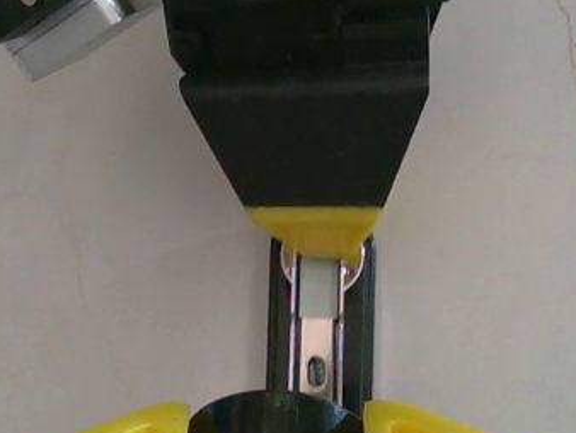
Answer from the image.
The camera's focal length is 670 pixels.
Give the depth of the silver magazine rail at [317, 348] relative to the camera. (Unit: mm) Approximately 209 mm.
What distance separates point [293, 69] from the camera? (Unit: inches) About 6.2 in from the camera.
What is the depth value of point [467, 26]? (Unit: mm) Roughly 259 mm from the viewpoint.
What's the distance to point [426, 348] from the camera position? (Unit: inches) Its depth is about 9.0 in.
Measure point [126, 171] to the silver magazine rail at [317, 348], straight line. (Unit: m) I get 0.108 m.
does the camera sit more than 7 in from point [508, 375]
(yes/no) yes
